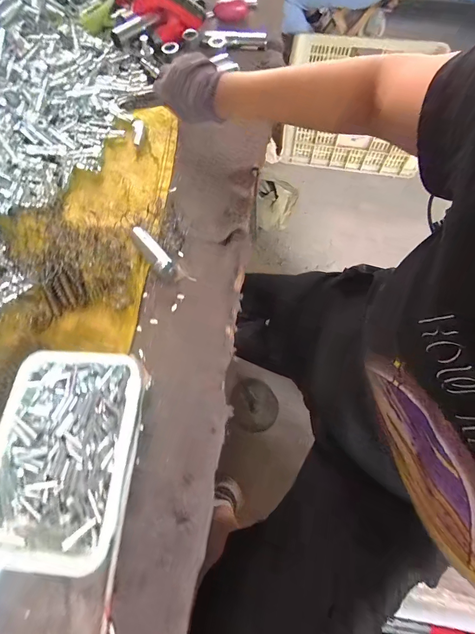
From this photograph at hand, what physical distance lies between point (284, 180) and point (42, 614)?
1.15 meters

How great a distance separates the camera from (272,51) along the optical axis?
556 millimetres

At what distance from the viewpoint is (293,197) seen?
3.656ft

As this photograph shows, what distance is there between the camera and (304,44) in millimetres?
1040

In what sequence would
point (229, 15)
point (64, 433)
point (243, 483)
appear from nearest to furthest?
point (64, 433)
point (229, 15)
point (243, 483)

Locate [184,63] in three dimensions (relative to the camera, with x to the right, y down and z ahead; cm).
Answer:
(-6.9, -33.3, 38.3)

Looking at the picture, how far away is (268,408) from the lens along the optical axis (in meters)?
0.91

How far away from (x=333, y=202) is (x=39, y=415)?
108.8 centimetres

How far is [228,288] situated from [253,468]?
60.5 centimetres

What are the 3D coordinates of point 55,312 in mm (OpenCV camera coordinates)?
(-223, -9, 397)

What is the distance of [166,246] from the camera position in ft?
1.38

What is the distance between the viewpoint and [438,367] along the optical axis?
0.743ft

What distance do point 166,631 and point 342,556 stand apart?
28.4 cm

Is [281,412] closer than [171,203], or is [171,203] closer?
[171,203]

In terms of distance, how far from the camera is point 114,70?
524 mm

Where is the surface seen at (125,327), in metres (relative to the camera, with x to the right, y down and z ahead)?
(-0.136, 0.009, 0.394)

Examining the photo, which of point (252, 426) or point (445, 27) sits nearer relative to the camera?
point (252, 426)

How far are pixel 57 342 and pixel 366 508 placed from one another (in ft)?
1.68

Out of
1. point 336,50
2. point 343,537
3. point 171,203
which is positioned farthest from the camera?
point 336,50

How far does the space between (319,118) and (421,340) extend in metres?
0.29

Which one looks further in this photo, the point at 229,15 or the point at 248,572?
the point at 229,15

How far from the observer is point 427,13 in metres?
1.27

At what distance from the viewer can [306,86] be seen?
1.143 feet
